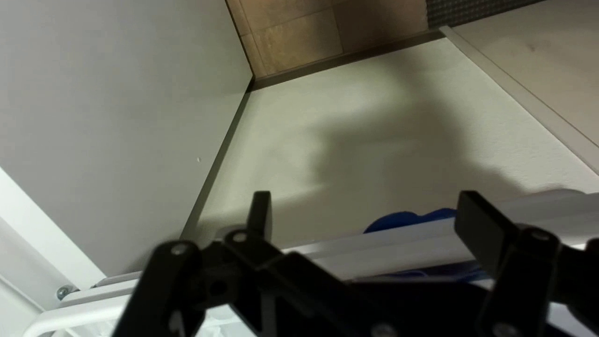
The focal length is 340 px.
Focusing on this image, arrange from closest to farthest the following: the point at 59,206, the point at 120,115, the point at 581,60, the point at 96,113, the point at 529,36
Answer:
the point at 59,206 → the point at 96,113 → the point at 120,115 → the point at 581,60 → the point at 529,36

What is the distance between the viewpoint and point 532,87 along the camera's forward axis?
35.49 inches

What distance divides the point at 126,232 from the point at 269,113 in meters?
0.75

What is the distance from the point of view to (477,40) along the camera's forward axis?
48.90 inches

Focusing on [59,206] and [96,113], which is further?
[96,113]

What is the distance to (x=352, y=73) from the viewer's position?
1.32 meters

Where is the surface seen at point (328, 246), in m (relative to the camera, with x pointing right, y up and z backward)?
(0.022, -0.063, -0.279)

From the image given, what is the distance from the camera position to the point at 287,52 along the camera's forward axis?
1.49 meters

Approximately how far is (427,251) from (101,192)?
492mm

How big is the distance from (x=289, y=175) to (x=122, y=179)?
41.4cm

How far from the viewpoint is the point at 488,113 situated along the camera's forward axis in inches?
34.26

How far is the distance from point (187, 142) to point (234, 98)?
1.406ft

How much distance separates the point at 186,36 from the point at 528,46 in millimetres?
1042

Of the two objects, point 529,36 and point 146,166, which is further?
point 529,36

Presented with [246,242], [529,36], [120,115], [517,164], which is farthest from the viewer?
[529,36]

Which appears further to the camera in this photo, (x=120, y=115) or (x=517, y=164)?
(x=517, y=164)

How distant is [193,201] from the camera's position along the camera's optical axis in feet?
2.58

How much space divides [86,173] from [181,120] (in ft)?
1.07

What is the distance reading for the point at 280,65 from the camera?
1.52m

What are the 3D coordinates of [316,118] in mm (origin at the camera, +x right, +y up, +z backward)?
(48, 165, -1111)

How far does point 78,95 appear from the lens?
0.52 metres

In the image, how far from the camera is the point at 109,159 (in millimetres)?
559

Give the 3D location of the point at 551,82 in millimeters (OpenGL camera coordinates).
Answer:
(651, 226, -897)
